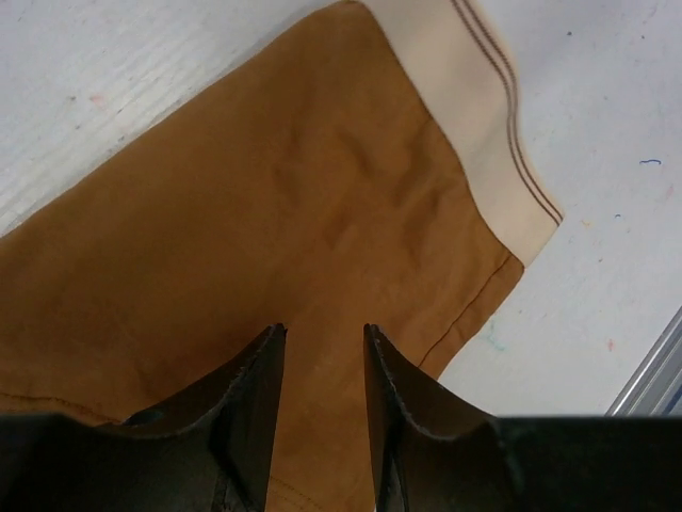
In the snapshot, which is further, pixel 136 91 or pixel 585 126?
pixel 585 126

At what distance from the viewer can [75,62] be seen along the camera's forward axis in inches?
5.12

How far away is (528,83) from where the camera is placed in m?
0.21

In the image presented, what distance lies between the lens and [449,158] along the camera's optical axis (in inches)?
7.61

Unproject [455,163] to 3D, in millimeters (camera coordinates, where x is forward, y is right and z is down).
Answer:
(196, 51, -45)

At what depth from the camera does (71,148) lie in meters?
0.13

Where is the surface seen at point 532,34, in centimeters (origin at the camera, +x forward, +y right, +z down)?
(21.0, 9.4, -11.5)

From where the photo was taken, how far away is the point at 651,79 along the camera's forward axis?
10.24 inches

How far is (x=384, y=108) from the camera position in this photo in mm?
172

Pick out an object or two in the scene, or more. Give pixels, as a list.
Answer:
- cream waistband (474, 128)

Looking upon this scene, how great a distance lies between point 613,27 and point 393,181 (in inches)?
6.81

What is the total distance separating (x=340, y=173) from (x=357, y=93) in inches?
1.26

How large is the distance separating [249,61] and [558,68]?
17.1 centimetres

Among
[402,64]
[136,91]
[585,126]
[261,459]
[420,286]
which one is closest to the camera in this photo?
[261,459]

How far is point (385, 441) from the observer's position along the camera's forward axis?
0.275 feet

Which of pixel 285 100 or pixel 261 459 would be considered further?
pixel 285 100

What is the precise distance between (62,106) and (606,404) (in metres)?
0.38

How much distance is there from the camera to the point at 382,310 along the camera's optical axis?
19.2 cm
